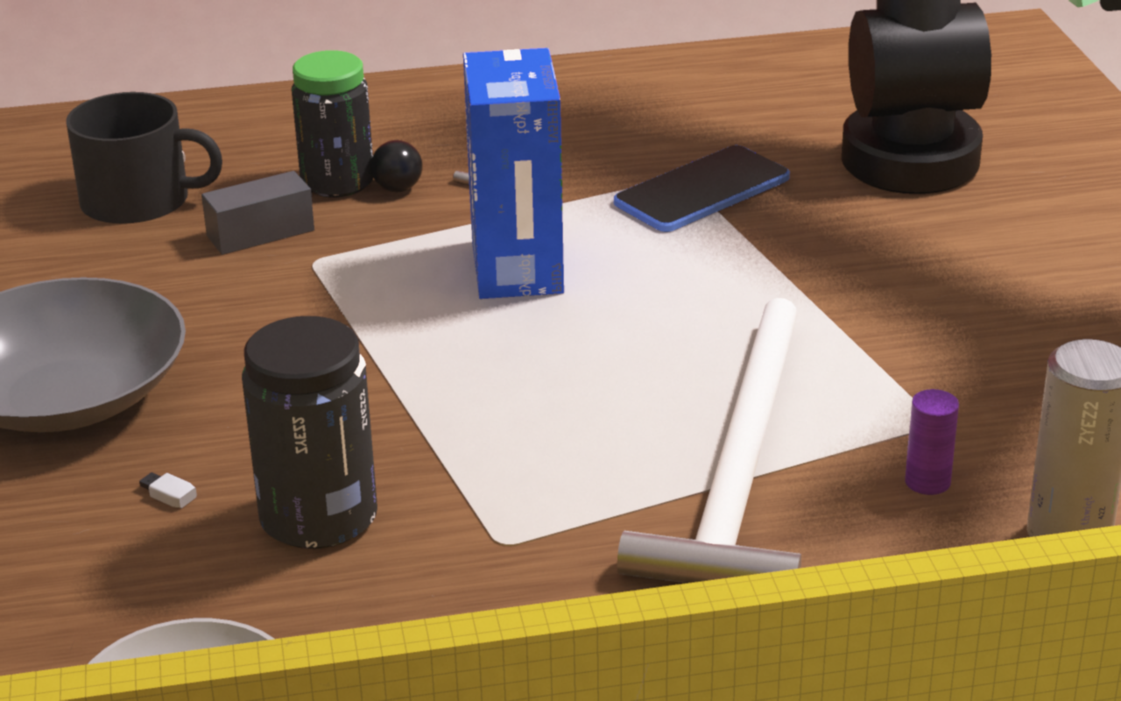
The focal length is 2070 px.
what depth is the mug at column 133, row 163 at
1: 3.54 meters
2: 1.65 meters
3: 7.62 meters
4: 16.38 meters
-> 2: 1.65 meters
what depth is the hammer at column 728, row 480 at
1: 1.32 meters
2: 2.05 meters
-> 1: 1.32 meters
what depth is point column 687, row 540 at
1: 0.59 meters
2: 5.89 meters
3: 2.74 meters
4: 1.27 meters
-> 4: 1.27 meters
